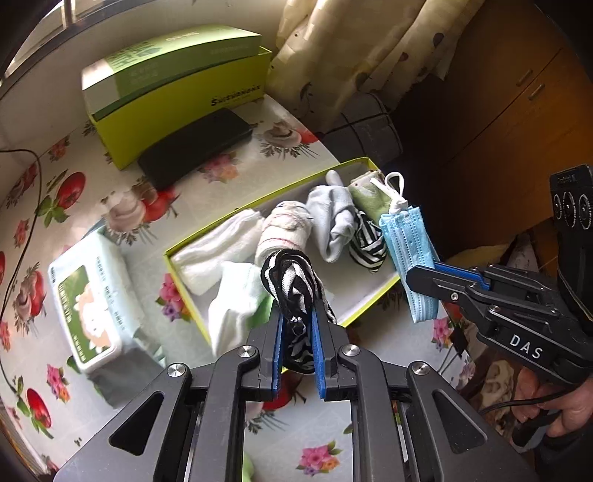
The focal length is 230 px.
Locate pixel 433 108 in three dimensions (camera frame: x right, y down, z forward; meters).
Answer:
(0.512, -0.523, 0.610)

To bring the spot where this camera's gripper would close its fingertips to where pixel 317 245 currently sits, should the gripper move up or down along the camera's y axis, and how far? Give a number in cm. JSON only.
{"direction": "up", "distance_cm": 3.9}

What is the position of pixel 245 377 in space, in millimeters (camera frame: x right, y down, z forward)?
(-17, 46, 70)

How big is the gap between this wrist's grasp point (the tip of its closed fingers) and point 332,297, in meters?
0.12

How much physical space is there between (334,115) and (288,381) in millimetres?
461

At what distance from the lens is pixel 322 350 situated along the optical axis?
0.08 metres

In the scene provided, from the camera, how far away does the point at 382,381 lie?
0.200 ft

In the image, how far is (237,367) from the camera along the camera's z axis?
0.233 feet

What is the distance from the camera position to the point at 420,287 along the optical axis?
5.45 inches

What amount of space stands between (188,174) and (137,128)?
0.10m

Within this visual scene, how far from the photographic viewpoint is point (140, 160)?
24.3 cm

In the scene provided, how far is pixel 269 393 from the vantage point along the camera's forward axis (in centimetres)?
6.7

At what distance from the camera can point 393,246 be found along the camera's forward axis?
0.493 ft

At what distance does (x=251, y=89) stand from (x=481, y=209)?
90.8 cm

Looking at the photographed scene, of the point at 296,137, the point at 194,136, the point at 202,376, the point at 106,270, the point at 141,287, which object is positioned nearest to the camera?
the point at 202,376

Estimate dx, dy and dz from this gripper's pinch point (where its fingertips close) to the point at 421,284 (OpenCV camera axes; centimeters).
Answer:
(8.6, -1.1, 0.7)

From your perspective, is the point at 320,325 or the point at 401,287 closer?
the point at 320,325

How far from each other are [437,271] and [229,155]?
280 millimetres

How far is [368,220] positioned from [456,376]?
299mm

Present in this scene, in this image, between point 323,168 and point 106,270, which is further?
point 323,168

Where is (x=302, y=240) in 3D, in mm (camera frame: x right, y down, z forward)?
(6, -7, 206)

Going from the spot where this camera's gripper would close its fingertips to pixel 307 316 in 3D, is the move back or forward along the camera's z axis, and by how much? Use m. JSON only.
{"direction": "back", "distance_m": 0.022}

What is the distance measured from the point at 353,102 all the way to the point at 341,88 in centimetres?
25.7

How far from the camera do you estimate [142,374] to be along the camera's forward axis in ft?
0.48

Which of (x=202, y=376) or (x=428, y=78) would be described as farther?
(x=428, y=78)

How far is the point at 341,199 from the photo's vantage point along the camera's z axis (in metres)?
0.23

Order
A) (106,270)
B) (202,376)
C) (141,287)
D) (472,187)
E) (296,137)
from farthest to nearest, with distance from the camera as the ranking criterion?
(472,187) → (296,137) → (141,287) → (106,270) → (202,376)
